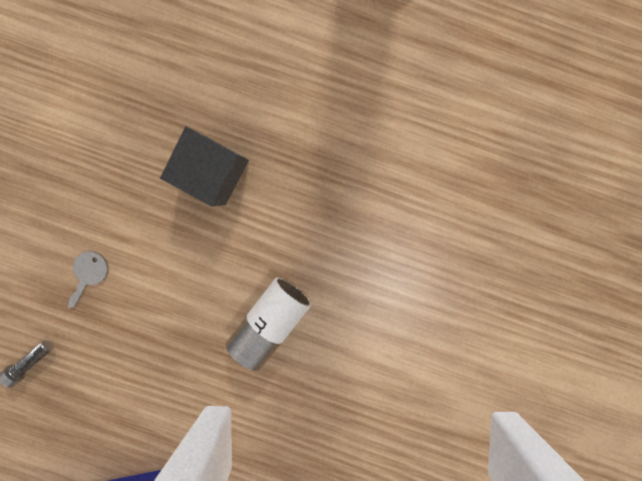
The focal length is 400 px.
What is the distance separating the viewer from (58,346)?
0.32 metres

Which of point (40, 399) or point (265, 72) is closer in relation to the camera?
point (265, 72)

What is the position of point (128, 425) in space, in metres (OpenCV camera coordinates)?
(-0.155, 0.149, 0.325)

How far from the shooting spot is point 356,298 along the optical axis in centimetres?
31.0

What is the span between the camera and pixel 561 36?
0.938 feet

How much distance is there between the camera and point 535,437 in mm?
96

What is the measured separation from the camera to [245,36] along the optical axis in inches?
11.40

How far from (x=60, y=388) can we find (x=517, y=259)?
372 mm

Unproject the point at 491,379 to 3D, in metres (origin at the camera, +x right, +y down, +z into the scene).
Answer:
(0.133, 0.109, 0.315)

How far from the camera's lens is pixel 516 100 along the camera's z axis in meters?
0.29

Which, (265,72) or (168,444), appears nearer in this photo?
(265,72)

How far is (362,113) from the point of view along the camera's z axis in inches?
11.58

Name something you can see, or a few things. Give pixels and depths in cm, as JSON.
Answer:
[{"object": "battery", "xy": [267, 325], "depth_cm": 28.0}, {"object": "bolt", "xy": [24, 365], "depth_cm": 30.8}, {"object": "block", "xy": [204, 168], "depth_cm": 26.3}, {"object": "key", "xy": [88, 273], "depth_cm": 30.8}]

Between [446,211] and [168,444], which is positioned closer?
[446,211]

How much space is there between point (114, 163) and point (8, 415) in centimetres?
22.4

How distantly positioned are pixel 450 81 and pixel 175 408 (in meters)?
0.33

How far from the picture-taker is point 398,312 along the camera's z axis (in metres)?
0.31

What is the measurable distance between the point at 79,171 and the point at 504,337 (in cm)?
34.7
